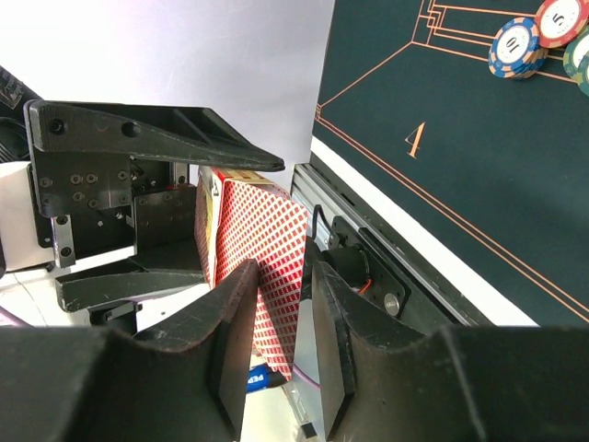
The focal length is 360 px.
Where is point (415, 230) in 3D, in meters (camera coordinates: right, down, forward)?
(0.154, 0.014, 0.452)

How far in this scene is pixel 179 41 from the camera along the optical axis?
1.864 feet

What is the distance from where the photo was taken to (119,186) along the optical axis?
0.211 meters

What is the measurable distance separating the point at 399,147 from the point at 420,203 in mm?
79

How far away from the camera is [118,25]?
0.528m

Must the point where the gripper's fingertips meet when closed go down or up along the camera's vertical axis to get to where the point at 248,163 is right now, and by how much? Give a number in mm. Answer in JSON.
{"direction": "up", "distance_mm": 49}

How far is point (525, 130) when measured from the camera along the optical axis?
1.023ft

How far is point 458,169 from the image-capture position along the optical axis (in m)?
0.382

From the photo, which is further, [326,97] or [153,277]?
[326,97]

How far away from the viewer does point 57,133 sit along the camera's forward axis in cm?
17.4

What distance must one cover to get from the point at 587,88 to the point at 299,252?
10.23 inches

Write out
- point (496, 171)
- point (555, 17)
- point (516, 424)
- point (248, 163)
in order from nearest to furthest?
1. point (516, 424)
2. point (248, 163)
3. point (555, 17)
4. point (496, 171)

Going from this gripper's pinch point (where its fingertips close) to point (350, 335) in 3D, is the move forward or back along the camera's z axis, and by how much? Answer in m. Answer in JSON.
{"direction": "back", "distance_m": 0.077}

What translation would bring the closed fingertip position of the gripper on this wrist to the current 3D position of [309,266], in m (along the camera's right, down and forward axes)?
(0.026, 0.045, 0.343)

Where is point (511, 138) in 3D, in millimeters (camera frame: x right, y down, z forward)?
(198, -73, 325)

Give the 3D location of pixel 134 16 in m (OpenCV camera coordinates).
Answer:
(-0.233, -0.300, 0.529)

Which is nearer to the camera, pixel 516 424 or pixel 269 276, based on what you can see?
pixel 516 424

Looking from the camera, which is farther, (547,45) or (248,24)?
(248,24)

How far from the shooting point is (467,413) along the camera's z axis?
0.029 metres

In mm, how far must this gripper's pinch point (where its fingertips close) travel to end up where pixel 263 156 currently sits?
76

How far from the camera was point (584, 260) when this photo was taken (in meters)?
0.278

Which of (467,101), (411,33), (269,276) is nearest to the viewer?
(269,276)

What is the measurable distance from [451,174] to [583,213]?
134 millimetres

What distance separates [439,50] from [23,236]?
16.27 inches

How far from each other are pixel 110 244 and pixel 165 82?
452 millimetres

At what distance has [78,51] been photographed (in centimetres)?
52.6

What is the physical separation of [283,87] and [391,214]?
1.082ft
